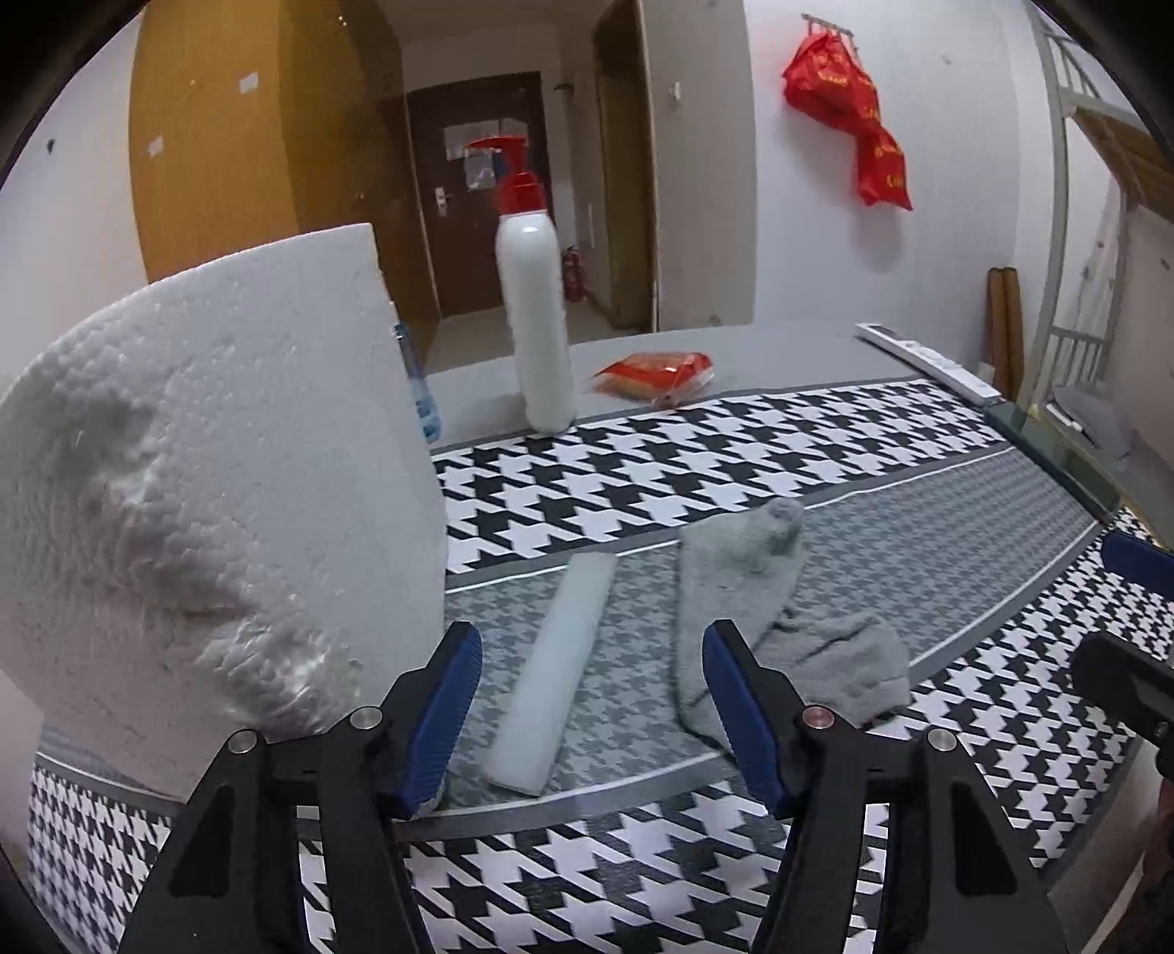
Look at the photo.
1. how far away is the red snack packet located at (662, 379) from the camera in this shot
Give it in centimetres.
31.1 cm.
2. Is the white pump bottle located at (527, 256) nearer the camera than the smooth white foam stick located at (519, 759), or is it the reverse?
The smooth white foam stick.
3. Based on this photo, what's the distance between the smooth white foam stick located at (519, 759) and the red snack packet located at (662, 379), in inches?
10.3 in.
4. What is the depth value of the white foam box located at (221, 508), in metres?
0.055 m.
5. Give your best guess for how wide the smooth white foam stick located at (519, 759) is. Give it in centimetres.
2.1 cm.
